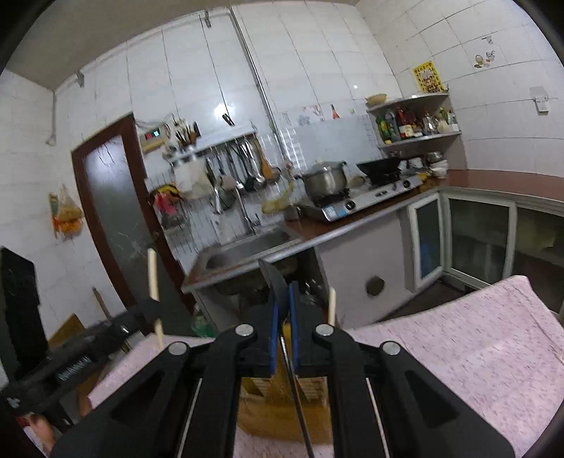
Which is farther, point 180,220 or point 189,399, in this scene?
point 180,220

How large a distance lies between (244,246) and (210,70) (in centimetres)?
125.9

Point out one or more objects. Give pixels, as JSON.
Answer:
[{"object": "table", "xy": [458, 352]}, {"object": "thin black-handled utensil", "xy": [275, 278]}]

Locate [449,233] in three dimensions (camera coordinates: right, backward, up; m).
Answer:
(1.066, -1.088, -0.011)

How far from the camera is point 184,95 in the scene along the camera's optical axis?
1.167 metres

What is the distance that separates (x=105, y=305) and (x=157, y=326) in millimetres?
1856

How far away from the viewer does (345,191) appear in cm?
114.5

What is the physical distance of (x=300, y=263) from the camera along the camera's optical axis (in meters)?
1.077

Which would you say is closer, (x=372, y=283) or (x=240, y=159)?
(x=372, y=283)

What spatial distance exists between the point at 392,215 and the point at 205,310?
106.7 cm

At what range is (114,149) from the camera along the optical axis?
1.121 meters

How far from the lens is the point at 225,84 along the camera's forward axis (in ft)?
3.996

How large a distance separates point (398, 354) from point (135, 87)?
73.00 inches

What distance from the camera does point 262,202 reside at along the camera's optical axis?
1388mm

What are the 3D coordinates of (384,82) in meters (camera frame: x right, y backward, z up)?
(0.929, -1.477, 1.364)

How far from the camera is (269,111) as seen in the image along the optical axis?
130.9 centimetres

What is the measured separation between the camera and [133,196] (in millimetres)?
1229
